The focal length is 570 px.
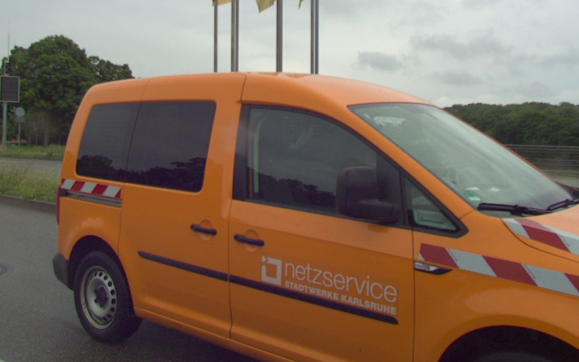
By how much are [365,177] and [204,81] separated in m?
1.54

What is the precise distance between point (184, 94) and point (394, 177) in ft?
5.00

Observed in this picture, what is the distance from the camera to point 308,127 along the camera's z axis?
4562mm

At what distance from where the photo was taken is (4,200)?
392 inches

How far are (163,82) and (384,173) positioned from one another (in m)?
1.67

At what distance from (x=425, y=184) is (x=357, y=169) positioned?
49 cm

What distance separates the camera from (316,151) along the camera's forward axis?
4526 millimetres

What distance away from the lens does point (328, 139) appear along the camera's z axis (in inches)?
178

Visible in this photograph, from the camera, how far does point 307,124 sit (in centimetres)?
461

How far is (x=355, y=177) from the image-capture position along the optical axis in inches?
158

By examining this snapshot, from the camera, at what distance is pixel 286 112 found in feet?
15.3

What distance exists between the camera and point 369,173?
12.5 ft

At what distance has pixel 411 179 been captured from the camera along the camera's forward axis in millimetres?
4022

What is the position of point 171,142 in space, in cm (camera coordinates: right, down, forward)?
(-72, -23, 341)

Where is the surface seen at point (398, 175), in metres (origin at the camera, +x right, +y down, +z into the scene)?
(0.76, -0.05, 4.09)

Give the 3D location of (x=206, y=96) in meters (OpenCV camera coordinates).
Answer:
(-0.58, -0.58, 3.94)

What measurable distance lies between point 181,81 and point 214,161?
722mm
